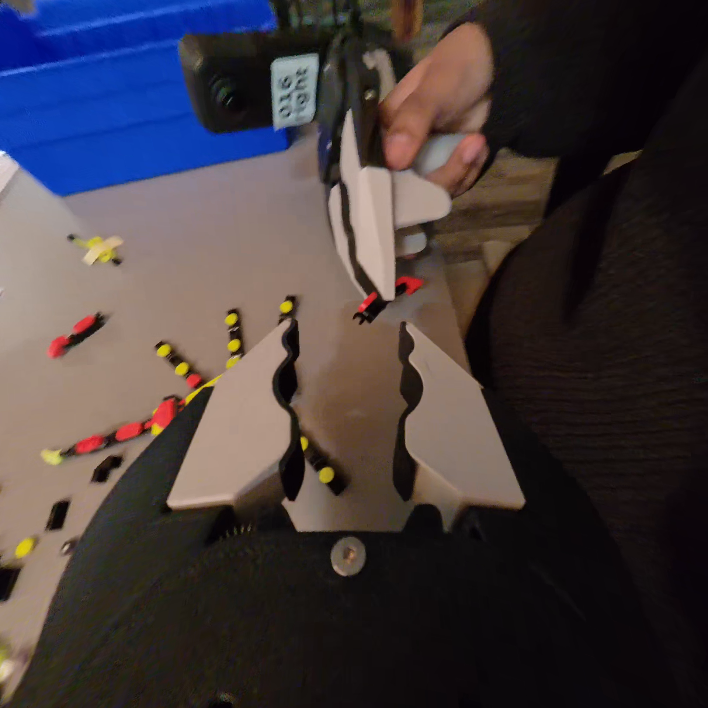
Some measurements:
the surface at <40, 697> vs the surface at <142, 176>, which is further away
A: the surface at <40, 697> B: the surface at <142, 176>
B
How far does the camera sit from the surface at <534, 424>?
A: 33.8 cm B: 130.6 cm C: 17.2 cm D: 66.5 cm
C
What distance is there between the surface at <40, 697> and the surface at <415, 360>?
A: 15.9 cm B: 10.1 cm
B
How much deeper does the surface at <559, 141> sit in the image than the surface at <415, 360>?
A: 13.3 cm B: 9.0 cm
A
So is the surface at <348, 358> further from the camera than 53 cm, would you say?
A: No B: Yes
A
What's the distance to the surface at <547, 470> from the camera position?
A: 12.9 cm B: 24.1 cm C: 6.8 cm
C
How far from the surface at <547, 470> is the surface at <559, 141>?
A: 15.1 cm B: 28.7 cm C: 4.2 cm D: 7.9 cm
B
